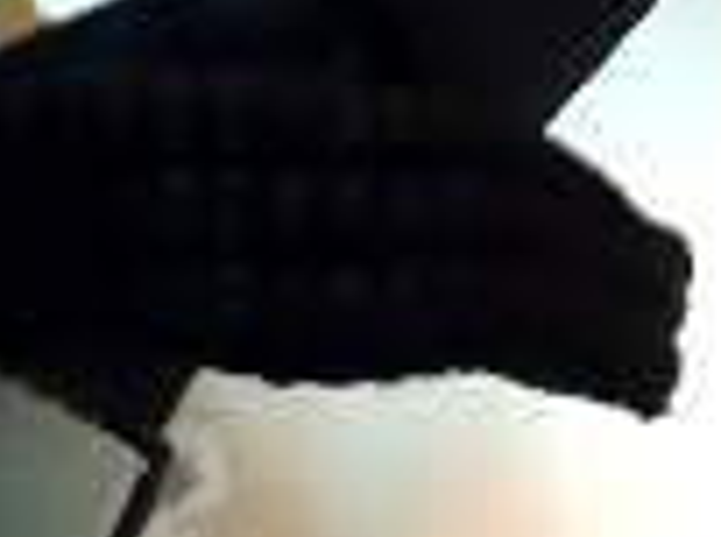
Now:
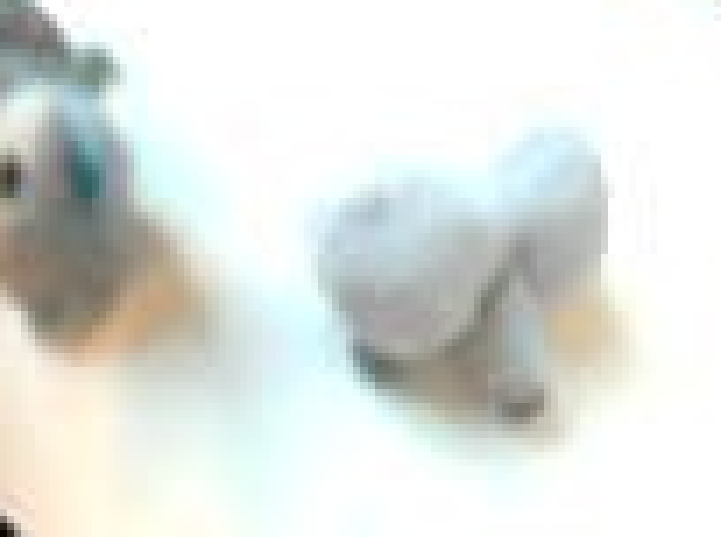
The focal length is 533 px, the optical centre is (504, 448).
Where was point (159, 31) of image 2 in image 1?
out of view
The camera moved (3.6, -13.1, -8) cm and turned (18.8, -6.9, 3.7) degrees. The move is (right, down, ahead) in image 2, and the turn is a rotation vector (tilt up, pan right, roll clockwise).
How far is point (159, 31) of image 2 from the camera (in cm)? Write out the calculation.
In image 1: out of view, so can't triangulate
Estimated depth ≈ 21.2 cm
